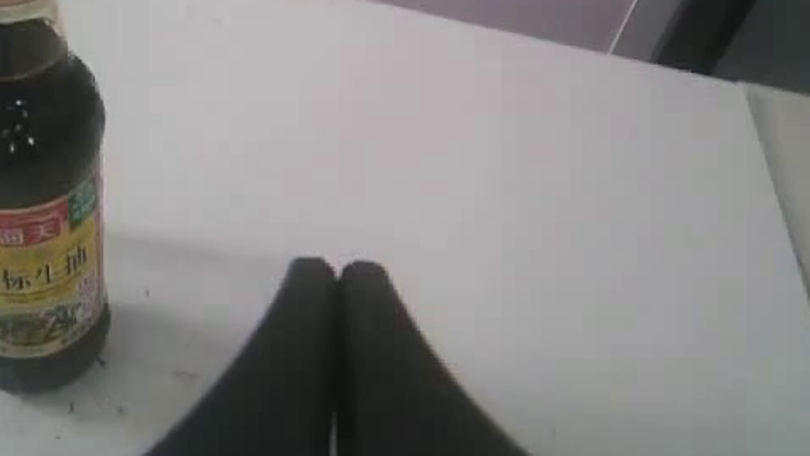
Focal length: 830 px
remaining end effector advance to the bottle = 0.177 m.
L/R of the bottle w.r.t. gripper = Left.
